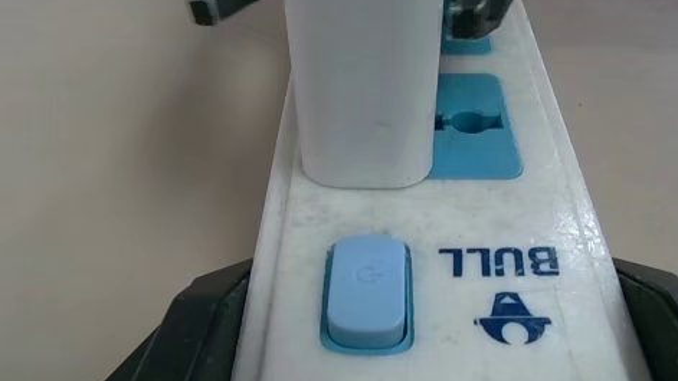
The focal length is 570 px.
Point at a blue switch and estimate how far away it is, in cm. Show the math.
Pixel: (366, 295)
Endpoints: (326, 294), (409, 294)
Size in pixels = 409 - 326 = 83 px
Physical size: about 1.2 cm
Distance = focal length * physical size / size in pixels = 570 * 1.2 / 83 = 8.2 cm
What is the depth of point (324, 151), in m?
0.098
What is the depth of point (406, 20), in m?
0.079
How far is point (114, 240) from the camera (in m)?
0.133
